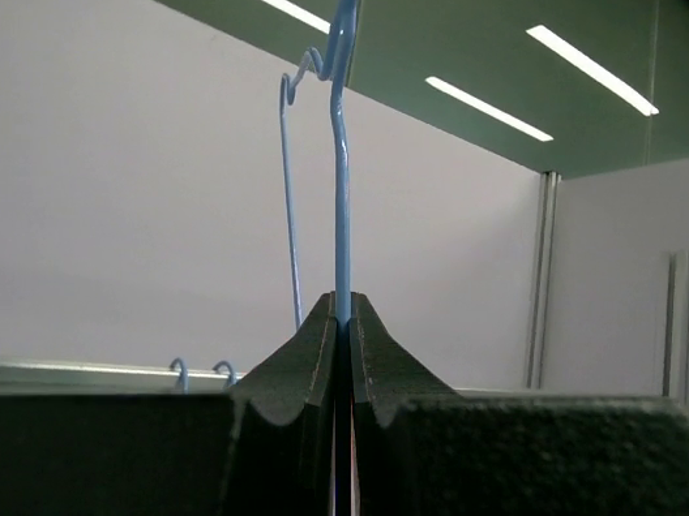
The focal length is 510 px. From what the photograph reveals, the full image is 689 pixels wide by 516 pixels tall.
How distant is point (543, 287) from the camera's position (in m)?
1.017

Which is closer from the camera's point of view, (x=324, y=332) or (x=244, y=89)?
(x=324, y=332)

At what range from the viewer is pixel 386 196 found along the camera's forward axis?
81.3 centimetres

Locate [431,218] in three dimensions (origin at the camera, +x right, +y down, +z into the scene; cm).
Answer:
(14.7, -6.8, 86.8)

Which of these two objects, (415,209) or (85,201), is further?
(415,209)

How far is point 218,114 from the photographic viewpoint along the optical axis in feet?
2.153

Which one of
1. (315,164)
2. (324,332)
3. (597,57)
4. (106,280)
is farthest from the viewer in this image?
(597,57)

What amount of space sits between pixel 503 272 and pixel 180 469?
992 mm

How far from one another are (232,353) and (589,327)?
65.0 centimetres

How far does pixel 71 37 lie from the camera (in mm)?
560

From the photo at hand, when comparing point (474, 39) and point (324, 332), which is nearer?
point (324, 332)

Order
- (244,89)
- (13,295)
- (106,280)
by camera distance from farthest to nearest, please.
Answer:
1. (244,89)
2. (106,280)
3. (13,295)

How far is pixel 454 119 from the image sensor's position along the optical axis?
1.083 meters

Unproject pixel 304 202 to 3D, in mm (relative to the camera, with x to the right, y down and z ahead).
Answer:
(-57, -80, 738)

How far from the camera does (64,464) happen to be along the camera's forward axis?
0.032 meters

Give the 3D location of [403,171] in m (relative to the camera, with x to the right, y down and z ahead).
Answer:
(0.096, -0.141, 0.828)

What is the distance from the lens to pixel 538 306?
102.0 cm

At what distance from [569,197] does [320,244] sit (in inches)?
21.47

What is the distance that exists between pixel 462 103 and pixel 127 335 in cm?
81.3

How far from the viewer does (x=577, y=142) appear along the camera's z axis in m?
1.290

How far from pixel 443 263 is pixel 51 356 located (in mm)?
599

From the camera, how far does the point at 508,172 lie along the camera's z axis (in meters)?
0.957

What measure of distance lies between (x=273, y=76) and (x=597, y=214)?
64.1 centimetres
